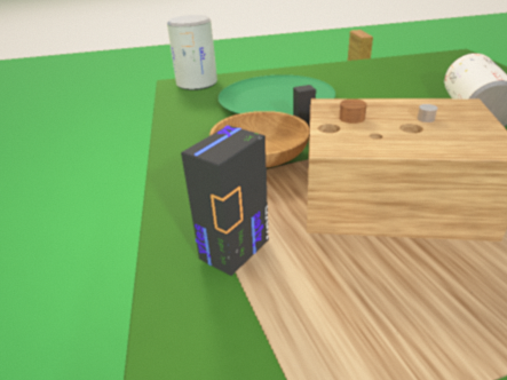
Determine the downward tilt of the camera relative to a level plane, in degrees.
33
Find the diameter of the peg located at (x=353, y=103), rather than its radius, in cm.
2.4
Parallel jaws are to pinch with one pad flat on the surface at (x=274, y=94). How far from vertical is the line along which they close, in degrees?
0
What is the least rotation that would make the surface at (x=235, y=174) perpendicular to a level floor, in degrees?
0
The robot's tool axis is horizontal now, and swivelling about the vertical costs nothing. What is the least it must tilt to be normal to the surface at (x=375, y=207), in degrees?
0
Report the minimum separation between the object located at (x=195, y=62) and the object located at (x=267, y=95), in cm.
4.5
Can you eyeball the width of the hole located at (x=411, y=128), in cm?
2.0
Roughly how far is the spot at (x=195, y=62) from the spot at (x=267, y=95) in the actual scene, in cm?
13.6
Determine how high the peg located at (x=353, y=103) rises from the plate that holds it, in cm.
1.5
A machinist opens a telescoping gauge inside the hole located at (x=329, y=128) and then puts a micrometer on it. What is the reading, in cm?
2.1
